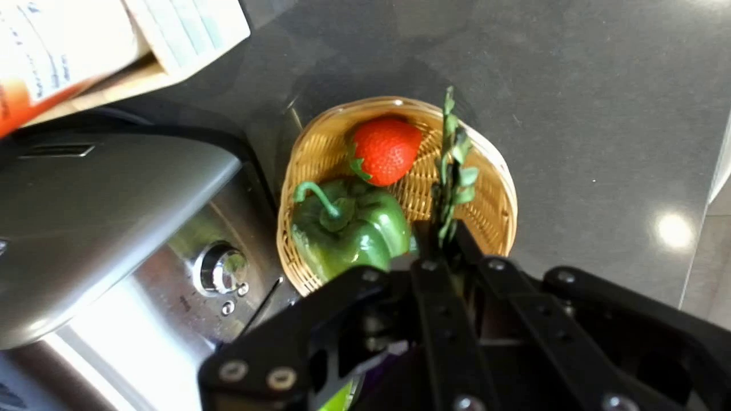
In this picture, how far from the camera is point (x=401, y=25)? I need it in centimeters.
26.3 cm.
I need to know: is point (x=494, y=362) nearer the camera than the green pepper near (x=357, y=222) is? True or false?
True.
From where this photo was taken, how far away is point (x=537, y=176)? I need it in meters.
0.301 m.
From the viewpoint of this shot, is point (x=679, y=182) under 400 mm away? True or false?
True.
